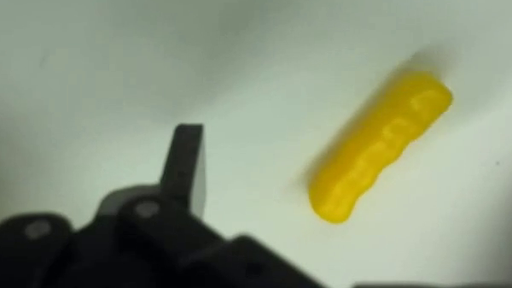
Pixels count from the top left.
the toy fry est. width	16 mm
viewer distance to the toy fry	186 mm
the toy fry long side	53 mm
